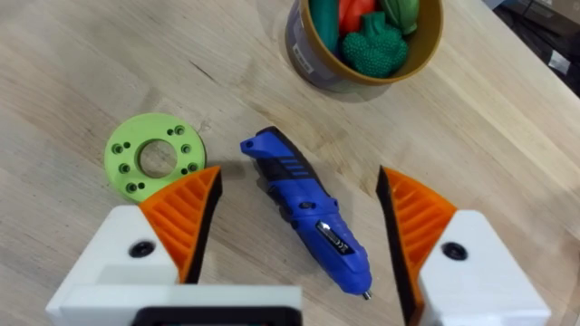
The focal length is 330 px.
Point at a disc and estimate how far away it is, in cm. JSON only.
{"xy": [155, 156], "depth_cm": 32.3}
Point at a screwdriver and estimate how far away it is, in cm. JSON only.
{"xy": [309, 213], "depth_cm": 31.2}
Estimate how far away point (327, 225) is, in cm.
31.6
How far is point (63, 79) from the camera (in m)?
0.306
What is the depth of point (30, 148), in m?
0.297
